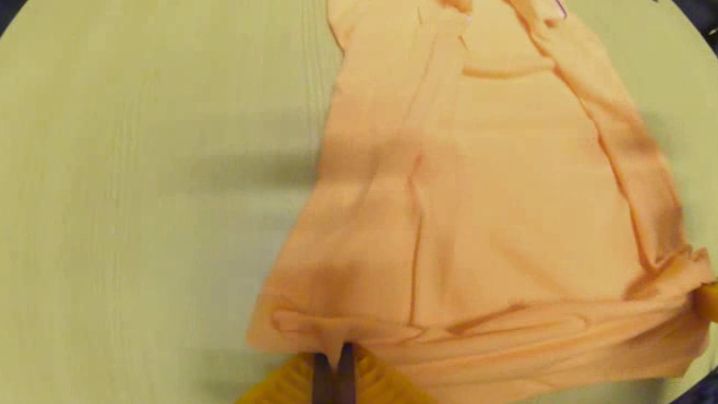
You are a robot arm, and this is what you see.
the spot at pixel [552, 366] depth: 6.0 inches
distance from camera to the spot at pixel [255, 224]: 7.0 inches
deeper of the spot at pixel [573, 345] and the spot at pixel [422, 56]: The spot at pixel [422, 56]
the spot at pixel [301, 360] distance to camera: 5.1 inches
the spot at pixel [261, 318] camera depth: 6.4 inches
